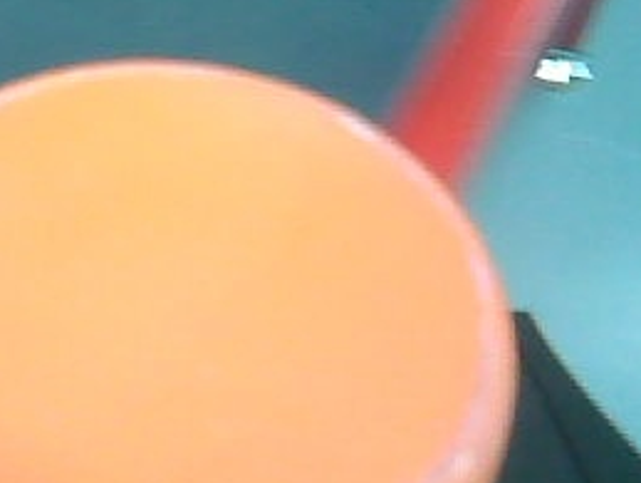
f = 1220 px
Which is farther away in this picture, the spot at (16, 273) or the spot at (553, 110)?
The spot at (553, 110)
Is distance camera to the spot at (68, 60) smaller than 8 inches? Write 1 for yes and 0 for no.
0
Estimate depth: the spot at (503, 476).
3.8 inches
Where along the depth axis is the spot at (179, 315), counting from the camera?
3.5 inches
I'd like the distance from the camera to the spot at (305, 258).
3.7 inches
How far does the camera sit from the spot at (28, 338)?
3.3 inches
